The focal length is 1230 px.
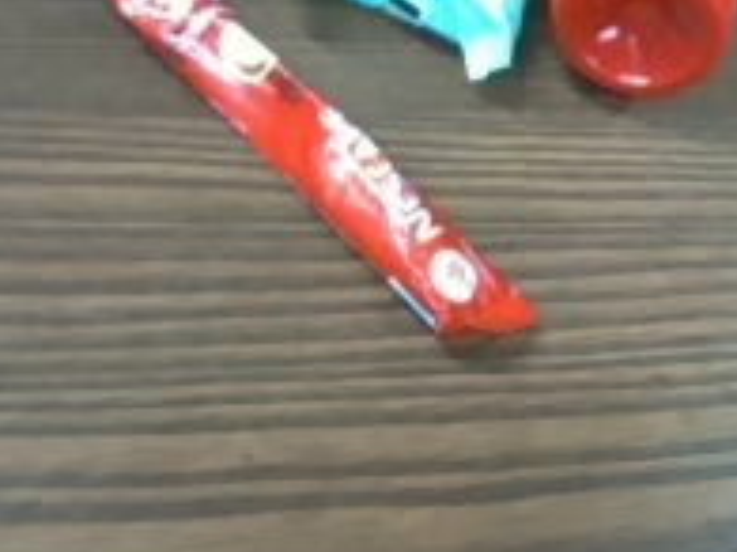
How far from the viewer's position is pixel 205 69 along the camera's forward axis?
1.175 ft

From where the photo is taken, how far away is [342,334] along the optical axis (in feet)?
1.113

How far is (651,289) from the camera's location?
1.205 feet

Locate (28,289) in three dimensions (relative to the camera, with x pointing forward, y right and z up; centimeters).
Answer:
(32.9, -8.1, -0.5)

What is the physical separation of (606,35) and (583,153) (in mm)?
36

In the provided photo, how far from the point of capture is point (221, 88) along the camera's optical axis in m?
0.358

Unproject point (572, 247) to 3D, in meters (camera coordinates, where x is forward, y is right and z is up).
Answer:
(0.369, 0.061, 0.009)

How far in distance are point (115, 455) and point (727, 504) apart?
16.3 centimetres

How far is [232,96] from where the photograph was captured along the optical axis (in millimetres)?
357

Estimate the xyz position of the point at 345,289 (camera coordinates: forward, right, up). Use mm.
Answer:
(346, -5, -4)

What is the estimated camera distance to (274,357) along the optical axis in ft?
1.091

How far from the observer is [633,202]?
0.383m

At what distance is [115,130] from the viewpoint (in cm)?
35.7

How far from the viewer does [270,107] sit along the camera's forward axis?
35.4 cm

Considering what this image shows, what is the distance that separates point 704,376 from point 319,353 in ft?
0.372
